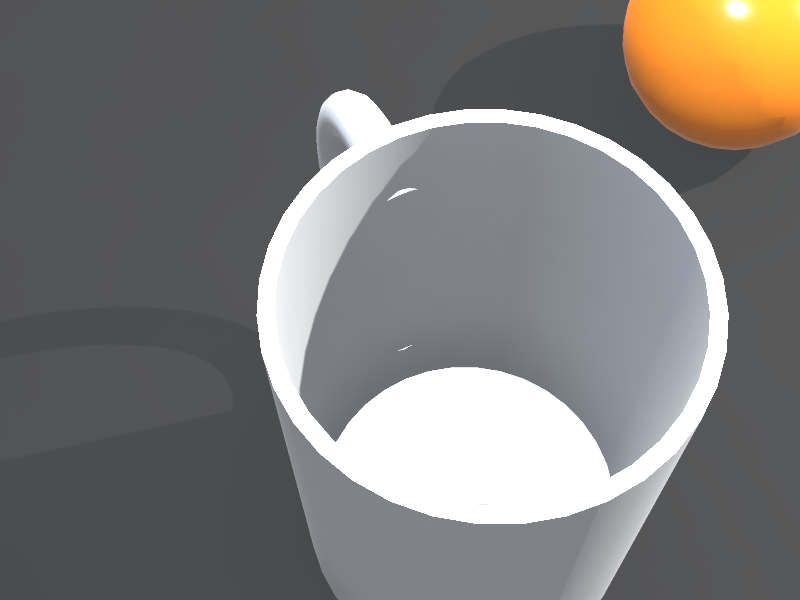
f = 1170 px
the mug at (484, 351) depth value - 294 millimeters
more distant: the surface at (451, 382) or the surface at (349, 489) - The surface at (451, 382)
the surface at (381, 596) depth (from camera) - 235 millimeters
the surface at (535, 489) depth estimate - 287 millimeters
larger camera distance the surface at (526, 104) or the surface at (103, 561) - The surface at (526, 104)
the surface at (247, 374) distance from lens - 307 millimeters
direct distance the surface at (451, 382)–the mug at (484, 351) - 13 millimeters
